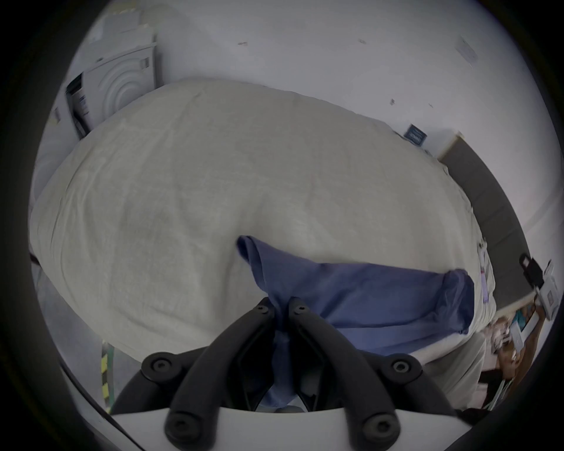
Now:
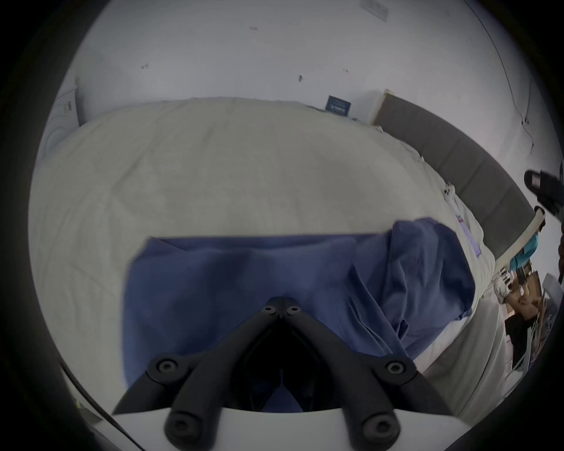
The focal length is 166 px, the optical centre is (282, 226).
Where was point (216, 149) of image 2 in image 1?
[362, 190]
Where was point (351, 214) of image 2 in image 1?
[426, 259]
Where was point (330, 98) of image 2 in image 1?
[411, 126]
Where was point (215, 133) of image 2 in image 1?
[354, 169]
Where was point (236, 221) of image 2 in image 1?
[386, 257]
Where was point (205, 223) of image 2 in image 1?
[374, 255]
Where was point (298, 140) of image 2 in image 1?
[402, 190]
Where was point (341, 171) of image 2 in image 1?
[424, 226]
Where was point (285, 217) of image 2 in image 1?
[403, 257]
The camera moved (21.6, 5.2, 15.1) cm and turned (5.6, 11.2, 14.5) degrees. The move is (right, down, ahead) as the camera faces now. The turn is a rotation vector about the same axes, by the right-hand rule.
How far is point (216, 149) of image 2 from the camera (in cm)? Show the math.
Same point in image 1: (362, 190)
Lens distortion: too large to triangulate
Depth by eye ~ 26.3 cm
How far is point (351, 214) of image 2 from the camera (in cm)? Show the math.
Same point in image 1: (426, 259)
Lens distortion: too large to triangulate
Depth by eye ~ 23.2 cm
